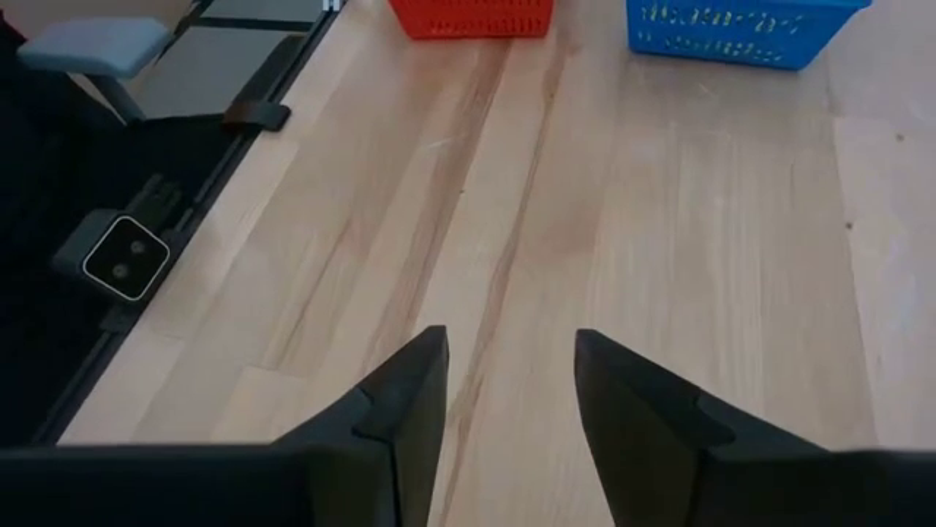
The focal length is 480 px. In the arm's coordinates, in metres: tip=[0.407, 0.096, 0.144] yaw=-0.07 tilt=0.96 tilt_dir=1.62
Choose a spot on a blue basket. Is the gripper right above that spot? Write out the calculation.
Blue basket: pixel (771, 34)
Going straight down, the gripper lands at: (543, 473)
Gap right in the picture ≈ 0.178 m
Gap up in the picture ≈ 0.268 m
Picture right, in the arm's axes = (cos(yaw), sin(yaw)) = (cos(-0.07), sin(-0.07)) = (0.998, -0.070)
Picture up, in the arm's axes = (-sin(yaw), cos(yaw)) = (0.070, 0.998)
Move = gap right × picture right + gap up × picture up = 0.178 × (0.998, -0.070) + 0.268 × (0.070, 0.998) = (0.196, 0.255) m
Target = tip + move = (0.407, 0.096) + (0.196, 0.255) = (0.603, 0.351) m
Length of the move = √(0.196² + 0.255²) = 0.322 m
Lined up (within 0.02 m)? 0.322 ≥ 0.02, so no
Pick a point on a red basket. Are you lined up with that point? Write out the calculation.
Red basket: pixel (440, 24)
Going straight down, the gripper lands at: (543, 473)
Gap right in the picture ≈ -0.058 m
Gap up in the picture ≈ 0.351 m
Picture right, in the arm's axes = (cos(yaw), sin(yaw)) = (cos(-0.07), sin(-0.07)) = (0.998, -0.070)
Picture up, in the arm's axes = (-sin(yaw), cos(yaw)) = (0.070, 0.998)
Move = gap right × picture right + gap up × picture up = -0.058 × (0.998, -0.070) + 0.351 × (0.070, 0.998) = (-0.033, 0.354) m
Target = tip + move = (0.407, 0.096) + (-0.033, 0.354) = (0.374, 0.450) m
Length of the move = √((-0.033)² + 0.354²) = 0.356 m
Lined up (within 0.02 m)? 0.356 ≥ 0.02, so no
